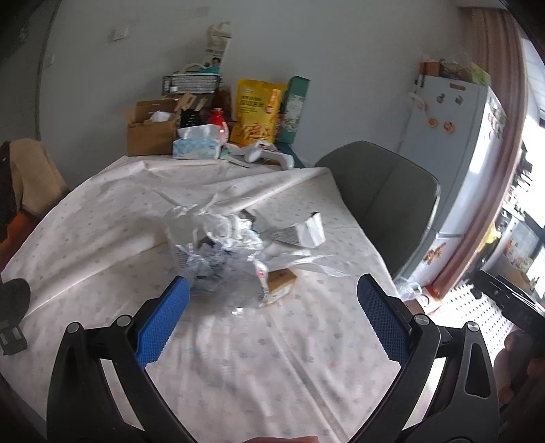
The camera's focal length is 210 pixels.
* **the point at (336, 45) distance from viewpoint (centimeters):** 79.5
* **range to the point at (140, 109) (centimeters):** 53.3
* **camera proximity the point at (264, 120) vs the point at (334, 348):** point at (334, 348)
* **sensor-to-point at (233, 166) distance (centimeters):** 58.0
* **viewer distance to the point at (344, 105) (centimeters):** 98.9
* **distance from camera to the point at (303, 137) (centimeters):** 107.0
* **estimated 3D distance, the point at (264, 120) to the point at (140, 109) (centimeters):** 49.1
